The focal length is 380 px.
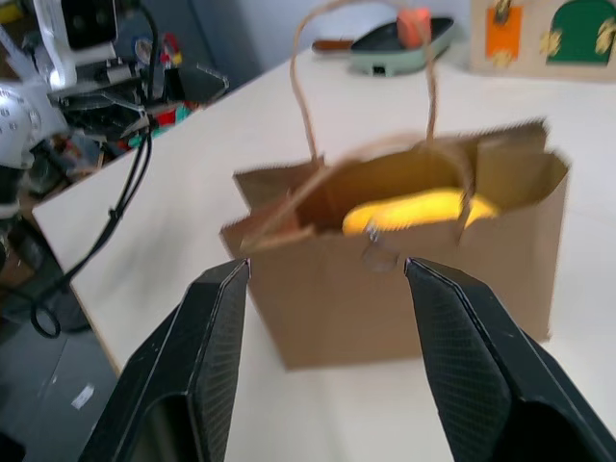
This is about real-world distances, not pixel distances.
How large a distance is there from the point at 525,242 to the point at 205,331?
0.591 feet

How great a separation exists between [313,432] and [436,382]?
0.679 ft

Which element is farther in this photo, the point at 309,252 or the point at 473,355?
the point at 309,252

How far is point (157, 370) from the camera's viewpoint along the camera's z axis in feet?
0.196

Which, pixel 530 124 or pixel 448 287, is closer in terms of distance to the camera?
pixel 448 287

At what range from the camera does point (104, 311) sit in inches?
15.86

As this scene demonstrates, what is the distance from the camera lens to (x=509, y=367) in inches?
2.31

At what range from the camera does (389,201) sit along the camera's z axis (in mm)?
277

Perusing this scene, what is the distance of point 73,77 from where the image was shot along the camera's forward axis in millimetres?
265

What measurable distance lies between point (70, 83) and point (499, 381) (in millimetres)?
311

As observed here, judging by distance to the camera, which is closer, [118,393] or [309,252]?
[118,393]

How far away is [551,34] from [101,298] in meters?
0.670

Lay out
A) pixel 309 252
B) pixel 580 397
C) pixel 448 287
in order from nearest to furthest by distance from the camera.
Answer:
pixel 580 397 < pixel 448 287 < pixel 309 252

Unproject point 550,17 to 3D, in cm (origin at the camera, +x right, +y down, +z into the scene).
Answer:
(33.5, -28.6, 50.9)

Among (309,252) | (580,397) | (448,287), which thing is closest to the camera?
(580,397)

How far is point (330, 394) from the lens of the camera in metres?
0.274

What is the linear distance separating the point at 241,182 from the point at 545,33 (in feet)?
1.690

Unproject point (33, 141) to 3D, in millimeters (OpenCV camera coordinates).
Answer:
(-210, -69, 295)

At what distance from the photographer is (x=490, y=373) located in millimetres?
61

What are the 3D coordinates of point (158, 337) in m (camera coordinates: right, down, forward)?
(-0.025, 0.019, 0.066)

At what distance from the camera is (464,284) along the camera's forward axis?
77 millimetres

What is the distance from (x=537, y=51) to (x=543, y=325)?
483mm

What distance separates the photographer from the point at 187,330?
0.216 ft
